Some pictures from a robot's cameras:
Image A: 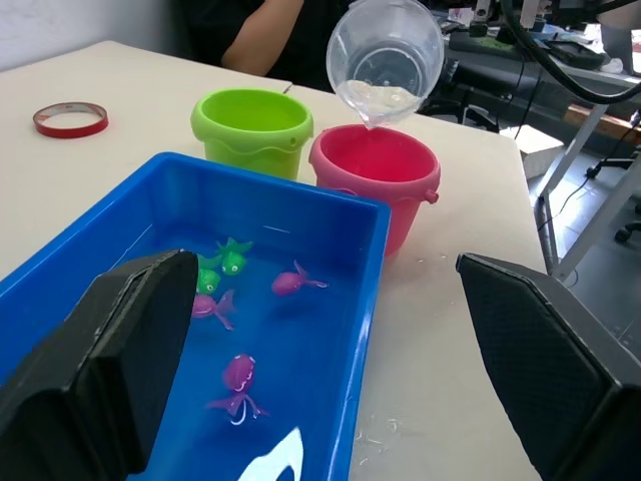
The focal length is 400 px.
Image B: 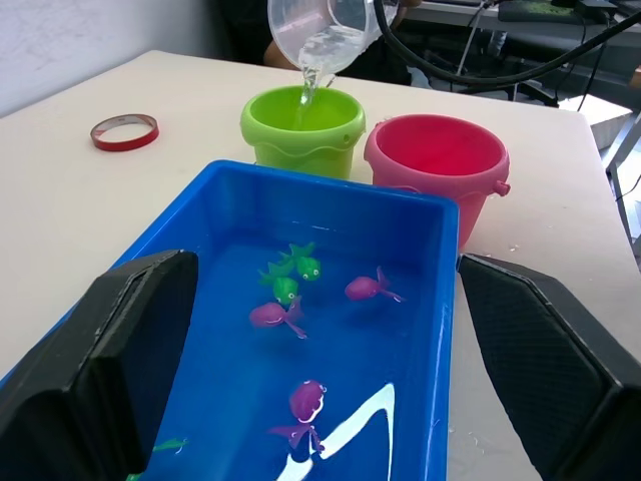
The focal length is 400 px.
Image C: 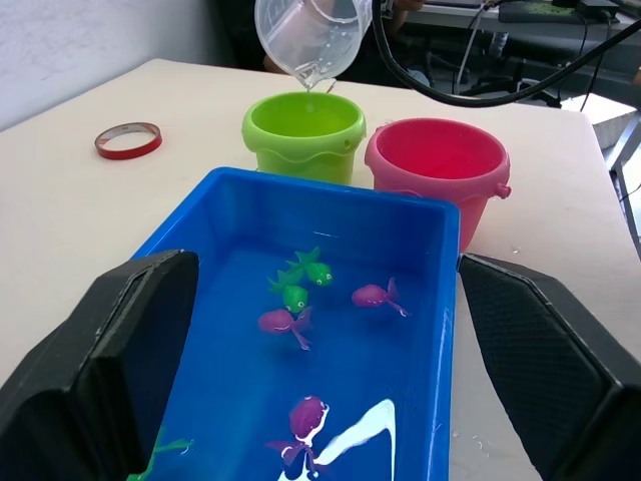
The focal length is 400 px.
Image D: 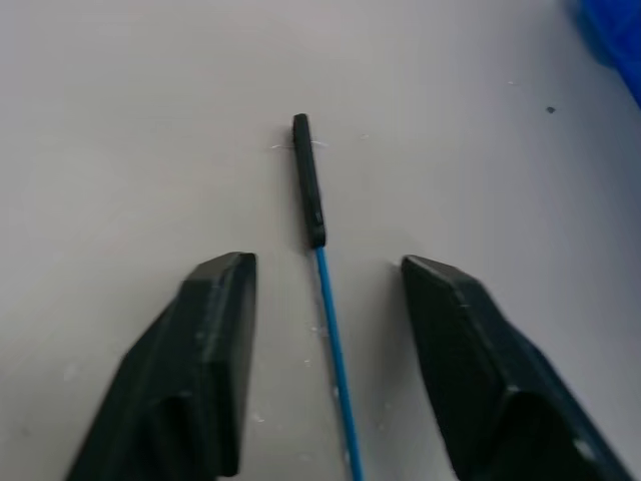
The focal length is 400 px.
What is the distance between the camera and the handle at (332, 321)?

Seen from the camera, the handle at (332, 321) lies at a depth of 3.8 inches.

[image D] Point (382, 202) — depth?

From the lens, point (382, 202) is about 4.4 inches away.

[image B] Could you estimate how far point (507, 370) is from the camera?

The range from the camera to point (507, 370) is 3.1 inches.

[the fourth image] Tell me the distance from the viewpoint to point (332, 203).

Along the camera's viewing axis, point (332, 203) is 4.3 inches out.

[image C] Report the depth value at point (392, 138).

The scene depth at point (392, 138) is 14.2 inches.

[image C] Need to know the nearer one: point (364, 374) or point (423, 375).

In the comparison between point (364, 374) and point (423, 375), the closer to the camera is point (423, 375).

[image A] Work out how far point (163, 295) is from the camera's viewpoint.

In camera coordinates, point (163, 295) has a depth of 2.9 inches.

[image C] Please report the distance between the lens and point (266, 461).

Relative to the camera, point (266, 461) sits at a depth of 8.3 inches.

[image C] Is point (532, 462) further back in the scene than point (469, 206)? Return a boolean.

false

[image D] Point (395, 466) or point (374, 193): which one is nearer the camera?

Looking at point (395, 466) and point (374, 193), what sits nearer the lens is point (395, 466).

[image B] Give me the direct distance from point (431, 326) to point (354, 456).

The vector from point (431, 326) to point (354, 456) has a length of 3.2 inches.

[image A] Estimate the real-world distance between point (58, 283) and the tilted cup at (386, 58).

The distance separating point (58, 283) and the tilted cup at (386, 58) is roughly 12.4 inches.

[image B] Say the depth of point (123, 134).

The camera's distance to point (123, 134) comes out to 21.7 inches.

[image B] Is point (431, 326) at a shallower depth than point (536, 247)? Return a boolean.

true

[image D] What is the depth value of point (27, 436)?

The range from the camera to point (27, 436) is 3.1 inches.

